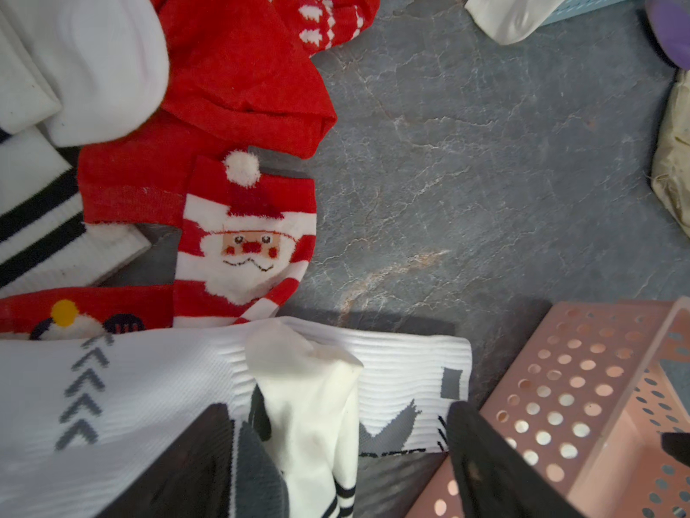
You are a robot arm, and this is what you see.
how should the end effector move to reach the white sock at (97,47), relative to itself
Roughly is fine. left: 100 mm, up: 106 mm and forward: 86 mm
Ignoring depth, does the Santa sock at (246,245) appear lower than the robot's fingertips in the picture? no
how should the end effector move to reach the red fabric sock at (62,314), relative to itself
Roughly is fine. left: 127 mm, up: 3 mm and forward: 48 mm
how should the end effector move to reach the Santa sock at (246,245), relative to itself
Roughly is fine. left: 50 mm, up: 16 mm and forward: 92 mm
